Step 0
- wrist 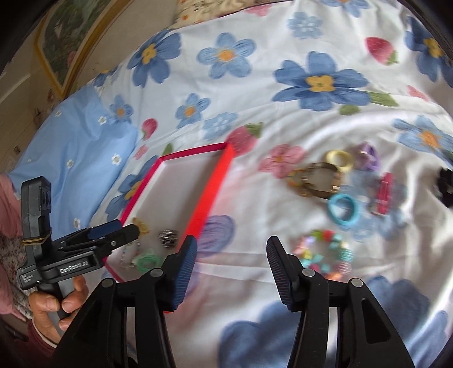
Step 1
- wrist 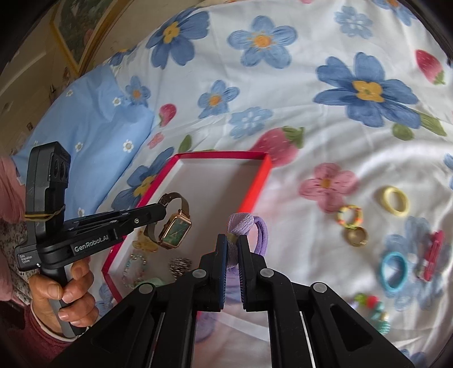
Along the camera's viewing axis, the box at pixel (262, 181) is 22.3 cm out.
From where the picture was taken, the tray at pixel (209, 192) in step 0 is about 25.2 cm away.
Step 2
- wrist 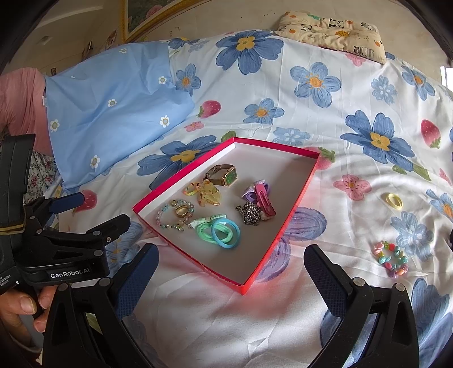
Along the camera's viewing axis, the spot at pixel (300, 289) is 14.8 cm out.
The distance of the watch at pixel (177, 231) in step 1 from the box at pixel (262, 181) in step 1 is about 12.3 cm.
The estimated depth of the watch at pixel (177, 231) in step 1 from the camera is 16.3 cm.
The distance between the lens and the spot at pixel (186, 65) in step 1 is 43.8 cm.
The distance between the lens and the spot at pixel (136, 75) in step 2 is 63.0 cm.
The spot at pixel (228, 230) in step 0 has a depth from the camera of 22.5 cm.
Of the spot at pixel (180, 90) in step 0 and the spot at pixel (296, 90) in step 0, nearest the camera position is the spot at pixel (296, 90) in step 0.
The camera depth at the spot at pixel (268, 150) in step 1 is 31.1 cm.
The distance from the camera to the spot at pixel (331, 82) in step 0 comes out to 34.1 cm.
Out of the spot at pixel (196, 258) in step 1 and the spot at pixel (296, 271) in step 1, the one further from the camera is the spot at pixel (196, 258) in step 1.
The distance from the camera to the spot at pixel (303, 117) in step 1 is 30.9 cm.
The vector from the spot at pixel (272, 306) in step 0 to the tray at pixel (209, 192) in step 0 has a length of 17.3 cm.
